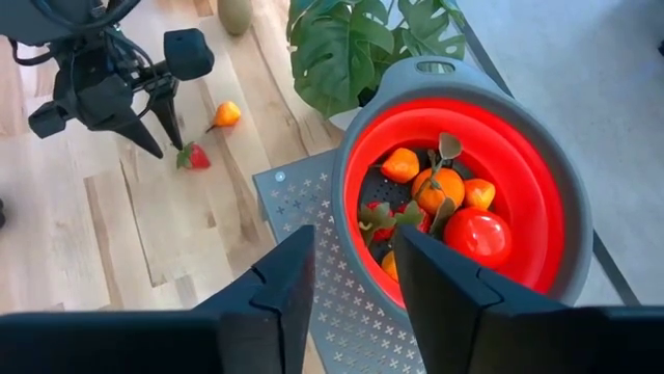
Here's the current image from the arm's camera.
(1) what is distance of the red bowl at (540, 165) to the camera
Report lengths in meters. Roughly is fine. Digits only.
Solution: 0.28
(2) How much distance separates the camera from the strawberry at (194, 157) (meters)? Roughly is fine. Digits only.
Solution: 0.43
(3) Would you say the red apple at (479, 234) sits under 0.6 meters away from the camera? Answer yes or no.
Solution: Yes.
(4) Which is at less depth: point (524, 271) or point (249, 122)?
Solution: point (524, 271)
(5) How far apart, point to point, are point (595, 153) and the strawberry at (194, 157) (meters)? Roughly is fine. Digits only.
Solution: 1.96
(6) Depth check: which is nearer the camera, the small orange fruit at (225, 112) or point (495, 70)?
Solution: small orange fruit at (225, 112)
